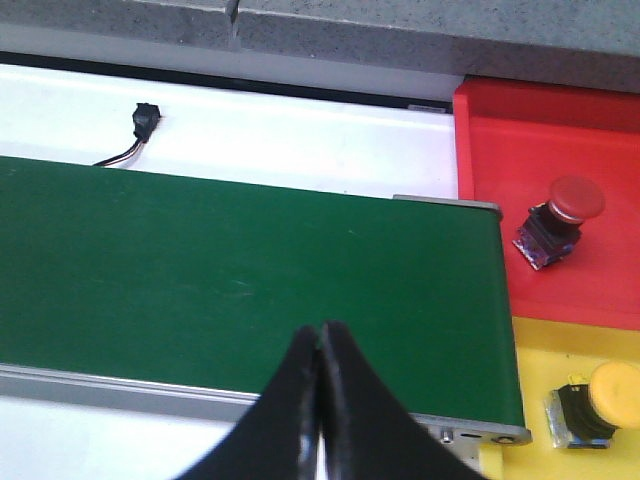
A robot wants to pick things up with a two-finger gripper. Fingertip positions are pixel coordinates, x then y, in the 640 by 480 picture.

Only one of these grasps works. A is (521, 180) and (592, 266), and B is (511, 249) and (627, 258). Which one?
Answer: A

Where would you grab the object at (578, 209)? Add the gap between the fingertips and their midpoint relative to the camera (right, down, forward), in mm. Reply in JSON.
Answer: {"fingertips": [[523, 197], [597, 242]], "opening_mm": 59, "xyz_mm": [175, -8, 366]}

